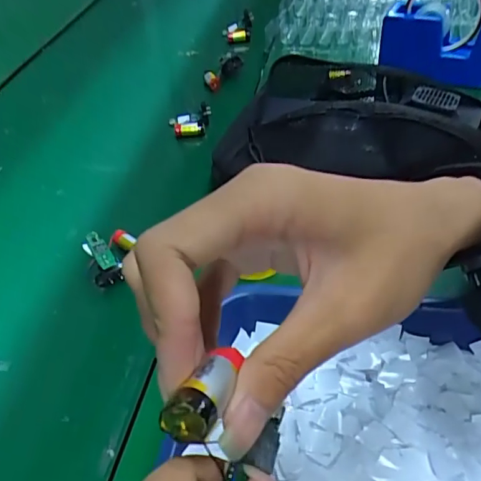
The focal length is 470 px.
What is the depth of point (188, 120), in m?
0.589
